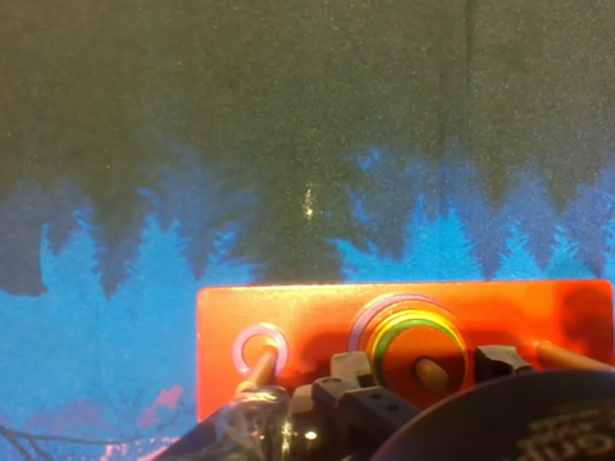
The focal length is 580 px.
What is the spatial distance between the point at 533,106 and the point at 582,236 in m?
0.06

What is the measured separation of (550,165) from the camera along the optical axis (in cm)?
26.2

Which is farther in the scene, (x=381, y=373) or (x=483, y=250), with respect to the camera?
(x=483, y=250)

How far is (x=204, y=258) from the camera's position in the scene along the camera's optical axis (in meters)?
0.26

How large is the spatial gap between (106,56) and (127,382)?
14.6 centimetres

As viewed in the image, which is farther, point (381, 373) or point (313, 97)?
point (313, 97)

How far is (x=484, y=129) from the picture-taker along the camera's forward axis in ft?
0.86

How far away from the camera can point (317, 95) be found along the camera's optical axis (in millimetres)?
265

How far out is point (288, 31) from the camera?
0.874 feet

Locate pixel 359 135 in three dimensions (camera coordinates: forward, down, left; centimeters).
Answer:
(26.4, -4.4, -2.4)

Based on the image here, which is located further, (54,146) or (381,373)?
(54,146)

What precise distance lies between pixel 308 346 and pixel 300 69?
0.12 metres

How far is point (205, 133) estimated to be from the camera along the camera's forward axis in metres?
0.27

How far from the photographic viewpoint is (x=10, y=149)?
26.5 centimetres

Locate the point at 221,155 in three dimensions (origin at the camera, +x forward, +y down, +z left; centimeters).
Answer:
(26.4, -3.4, 3.9)

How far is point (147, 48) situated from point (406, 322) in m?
0.17

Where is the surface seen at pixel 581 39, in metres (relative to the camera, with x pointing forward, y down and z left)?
(0.265, -0.088, -0.125)

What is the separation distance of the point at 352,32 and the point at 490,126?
76mm

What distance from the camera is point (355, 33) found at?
0.872ft

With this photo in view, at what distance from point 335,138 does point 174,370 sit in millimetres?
126

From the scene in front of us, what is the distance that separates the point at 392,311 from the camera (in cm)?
23.5
